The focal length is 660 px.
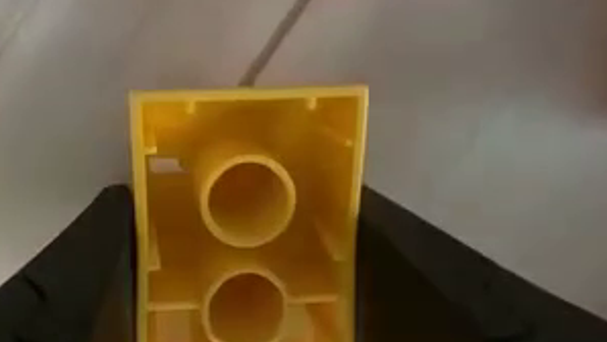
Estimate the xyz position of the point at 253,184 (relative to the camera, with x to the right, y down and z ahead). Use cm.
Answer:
(-0.8, 0.2, 10.0)

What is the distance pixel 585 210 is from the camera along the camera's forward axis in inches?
5.20

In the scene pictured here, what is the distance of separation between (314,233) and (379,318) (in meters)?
0.02

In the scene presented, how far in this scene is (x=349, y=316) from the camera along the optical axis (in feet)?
0.33

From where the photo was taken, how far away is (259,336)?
9.9 centimetres

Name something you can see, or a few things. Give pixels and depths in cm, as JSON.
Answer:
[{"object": "yellow block", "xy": [247, 281], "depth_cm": 10.1}]

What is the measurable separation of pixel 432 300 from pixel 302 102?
0.04 m

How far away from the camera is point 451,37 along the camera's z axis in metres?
0.12

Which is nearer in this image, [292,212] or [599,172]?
[292,212]

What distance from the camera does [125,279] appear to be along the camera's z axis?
81 millimetres

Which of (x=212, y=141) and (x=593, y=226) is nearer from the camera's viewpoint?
(x=212, y=141)

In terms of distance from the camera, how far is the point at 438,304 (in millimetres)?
74

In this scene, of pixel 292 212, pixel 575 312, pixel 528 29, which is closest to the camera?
pixel 575 312

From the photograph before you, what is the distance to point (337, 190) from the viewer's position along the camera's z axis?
0.10 metres

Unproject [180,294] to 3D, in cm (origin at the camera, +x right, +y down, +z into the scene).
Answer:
(-1.8, 1.8, 9.8)

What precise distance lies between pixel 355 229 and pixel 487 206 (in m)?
0.04

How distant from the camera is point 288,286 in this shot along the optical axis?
0.10 meters
